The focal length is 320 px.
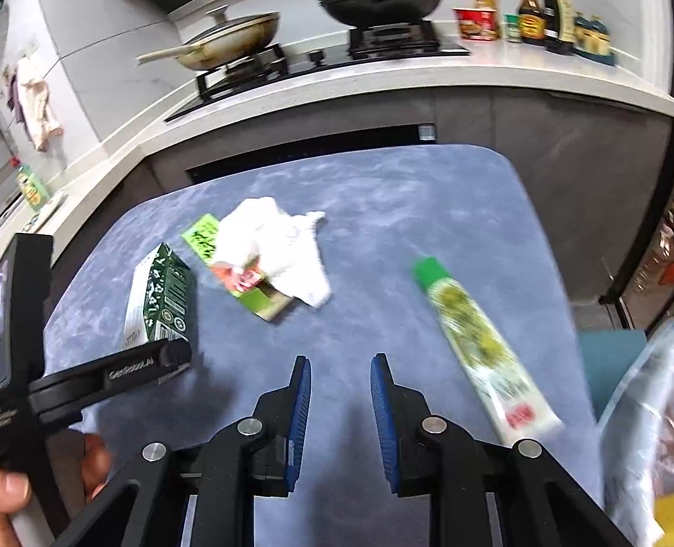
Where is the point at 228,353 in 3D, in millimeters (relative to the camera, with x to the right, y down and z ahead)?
(-83, 60, 227)

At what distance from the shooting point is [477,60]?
1.528 feet

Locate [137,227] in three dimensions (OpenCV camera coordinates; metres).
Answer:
(-0.333, -0.079, 0.451)

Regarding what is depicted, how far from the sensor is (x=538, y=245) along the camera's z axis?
224 mm

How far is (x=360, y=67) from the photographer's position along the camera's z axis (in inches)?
20.67

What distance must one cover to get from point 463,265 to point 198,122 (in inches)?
24.56

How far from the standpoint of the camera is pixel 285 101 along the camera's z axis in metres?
0.54

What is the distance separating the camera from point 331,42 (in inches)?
34.40

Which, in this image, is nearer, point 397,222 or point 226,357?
point 226,357

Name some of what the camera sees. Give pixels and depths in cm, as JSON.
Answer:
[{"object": "green-capped tube", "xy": [481, 343], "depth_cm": 16.9}, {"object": "kitchen counter", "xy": [440, 77], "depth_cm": 46.5}]

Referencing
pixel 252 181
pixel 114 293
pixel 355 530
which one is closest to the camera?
pixel 355 530

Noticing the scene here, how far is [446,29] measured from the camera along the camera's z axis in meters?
0.76

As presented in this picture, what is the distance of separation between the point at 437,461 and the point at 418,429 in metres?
0.01

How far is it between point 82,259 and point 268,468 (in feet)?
2.13

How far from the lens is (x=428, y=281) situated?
0.21m

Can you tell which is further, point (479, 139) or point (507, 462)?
point (479, 139)

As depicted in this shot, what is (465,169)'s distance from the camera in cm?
31.6

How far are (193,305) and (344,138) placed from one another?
18.60 inches
